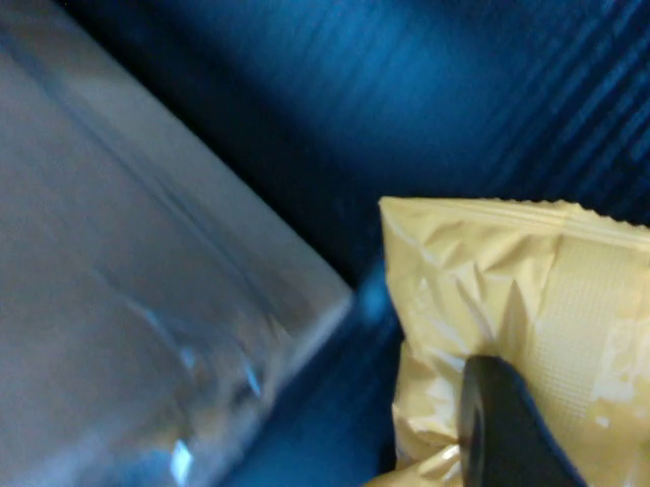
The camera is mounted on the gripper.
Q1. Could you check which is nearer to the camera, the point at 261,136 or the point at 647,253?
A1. the point at 647,253

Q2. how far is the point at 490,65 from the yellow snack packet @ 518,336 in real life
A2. roughly 5.3 cm

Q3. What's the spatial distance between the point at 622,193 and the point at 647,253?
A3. roughly 1.5 cm

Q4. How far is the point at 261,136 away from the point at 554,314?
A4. roughly 7.7 cm

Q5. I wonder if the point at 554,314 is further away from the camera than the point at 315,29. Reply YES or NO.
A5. NO

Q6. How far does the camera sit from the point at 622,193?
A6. roughly 11.7 cm

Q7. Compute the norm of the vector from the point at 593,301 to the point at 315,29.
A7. roughly 8.0 cm

